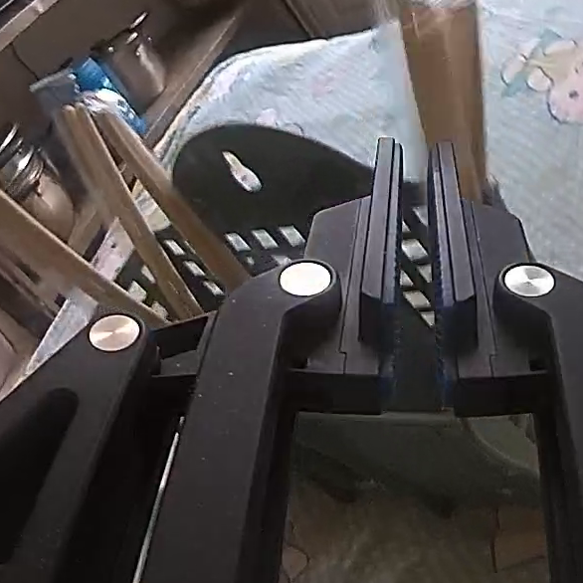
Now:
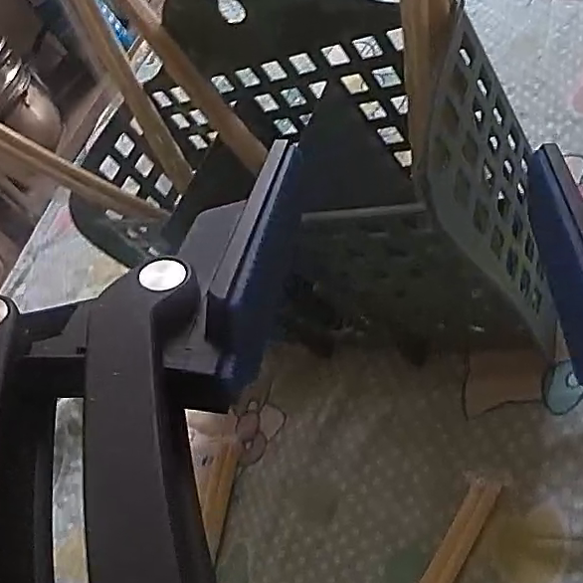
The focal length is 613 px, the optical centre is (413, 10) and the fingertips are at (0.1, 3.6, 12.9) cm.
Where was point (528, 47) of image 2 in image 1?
[558, 179]
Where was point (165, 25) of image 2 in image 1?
[176, 181]
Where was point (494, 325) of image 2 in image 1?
[523, 488]
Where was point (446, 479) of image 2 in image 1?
out of view
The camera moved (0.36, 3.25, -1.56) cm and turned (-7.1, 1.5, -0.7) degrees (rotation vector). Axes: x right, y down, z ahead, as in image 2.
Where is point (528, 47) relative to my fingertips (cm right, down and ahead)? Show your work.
Same point in image 1: (558, 179)
Lens distortion: too large to triangulate
Estimated depth: about 35.3 cm
Right of the camera = (x - centre x) * depth / focal length = (528 - 413) * 35.3 / 613 = 6.6 cm
Down from the camera = (y - centre y) * depth / focal length = (47 - 10) * 35.3 / 613 = 2.1 cm
Offset = (right, down, depth) - fingertips = (6.6, 2.1, 35.3) - (0.1, 3.6, 12.9) = (6.5, -1.5, 22.4) cm
Between the fingers? no
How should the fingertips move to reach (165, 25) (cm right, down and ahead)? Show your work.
Same point in image 1: (176, 181)
Lens distortion: too large to triangulate
Estimated depth: about 23.9 cm
Right of the camera: about -10.3 cm
Down from the camera: about 0.6 cm
Offset = (right, down, depth) - fingertips = (-10.3, 0.6, 23.9) - (0.1, 3.6, 12.9) = (-10.4, -3.0, 11.0) cm
Between the fingers? no
